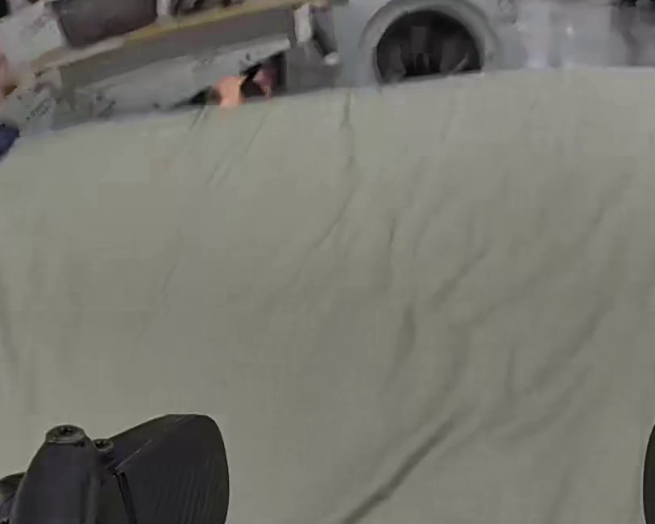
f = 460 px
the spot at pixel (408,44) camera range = 51.0 in
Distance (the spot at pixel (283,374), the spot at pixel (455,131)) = 17.5 in
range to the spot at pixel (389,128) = 26.2 in
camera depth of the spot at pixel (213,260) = 18.9 in
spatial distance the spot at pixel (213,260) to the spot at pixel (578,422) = 14.7 in
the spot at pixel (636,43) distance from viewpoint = 124.6 in
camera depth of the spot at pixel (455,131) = 24.6 in
